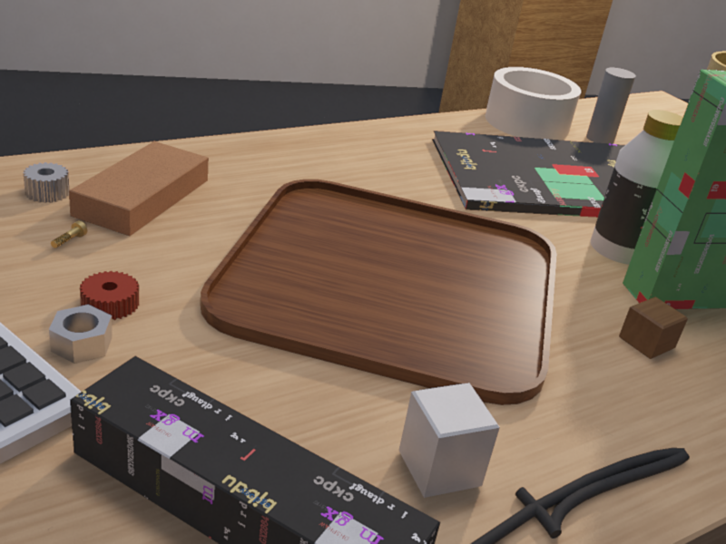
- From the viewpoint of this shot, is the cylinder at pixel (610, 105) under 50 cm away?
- No.
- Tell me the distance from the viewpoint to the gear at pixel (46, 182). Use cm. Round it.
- 63 cm.
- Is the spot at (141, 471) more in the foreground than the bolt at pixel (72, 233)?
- Yes.
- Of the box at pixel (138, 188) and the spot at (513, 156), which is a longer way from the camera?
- The spot at (513, 156).
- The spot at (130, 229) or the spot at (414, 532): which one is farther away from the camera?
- The spot at (130, 229).
